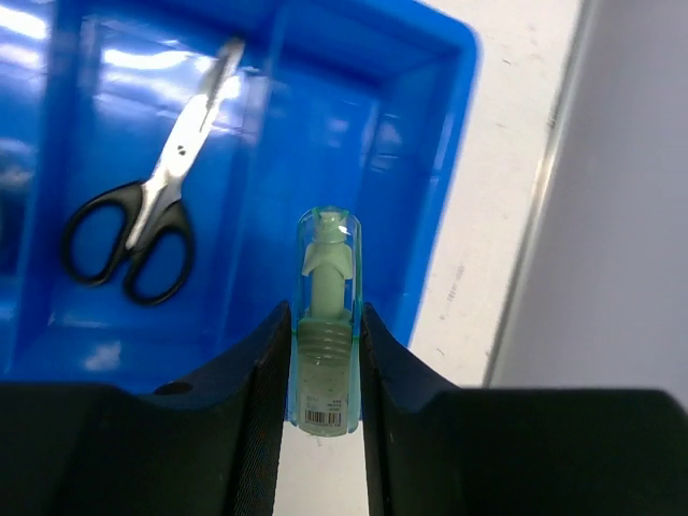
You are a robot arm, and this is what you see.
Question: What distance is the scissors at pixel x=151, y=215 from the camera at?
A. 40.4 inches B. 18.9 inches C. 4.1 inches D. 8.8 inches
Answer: D

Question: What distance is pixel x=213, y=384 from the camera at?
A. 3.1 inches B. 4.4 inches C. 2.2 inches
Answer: A

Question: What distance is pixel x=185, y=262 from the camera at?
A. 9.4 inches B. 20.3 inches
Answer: A

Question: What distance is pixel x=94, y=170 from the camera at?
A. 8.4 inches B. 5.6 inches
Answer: A

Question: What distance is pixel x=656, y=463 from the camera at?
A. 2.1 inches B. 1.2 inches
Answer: B

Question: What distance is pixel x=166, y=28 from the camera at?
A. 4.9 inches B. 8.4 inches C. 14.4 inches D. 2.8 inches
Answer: B

